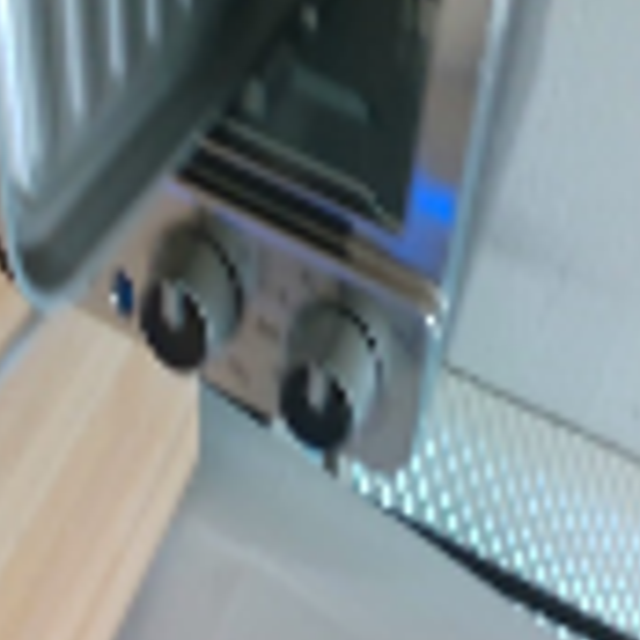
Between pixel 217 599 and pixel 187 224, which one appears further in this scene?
pixel 217 599

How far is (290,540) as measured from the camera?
2.411 ft

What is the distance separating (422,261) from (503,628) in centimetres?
46.7

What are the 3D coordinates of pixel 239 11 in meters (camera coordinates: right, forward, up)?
(-0.033, 0.379, 0.095)

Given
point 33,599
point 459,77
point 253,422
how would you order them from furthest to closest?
point 253,422
point 33,599
point 459,77

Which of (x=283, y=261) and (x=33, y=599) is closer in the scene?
(x=283, y=261)

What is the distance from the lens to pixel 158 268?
0.34m

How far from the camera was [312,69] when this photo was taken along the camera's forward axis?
36.8 centimetres

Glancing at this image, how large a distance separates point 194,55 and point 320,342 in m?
0.10

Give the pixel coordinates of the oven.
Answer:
[400, 114]

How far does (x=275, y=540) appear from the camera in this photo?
73.3 cm

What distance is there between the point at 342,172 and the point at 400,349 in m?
0.05

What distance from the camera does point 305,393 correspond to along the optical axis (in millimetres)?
321

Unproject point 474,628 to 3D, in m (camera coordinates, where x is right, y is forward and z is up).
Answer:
(0.124, 0.723, -0.185)

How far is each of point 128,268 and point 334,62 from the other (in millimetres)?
103

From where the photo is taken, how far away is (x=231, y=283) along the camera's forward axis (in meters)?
0.34

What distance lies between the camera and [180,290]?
1.083ft

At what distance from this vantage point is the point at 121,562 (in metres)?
0.66
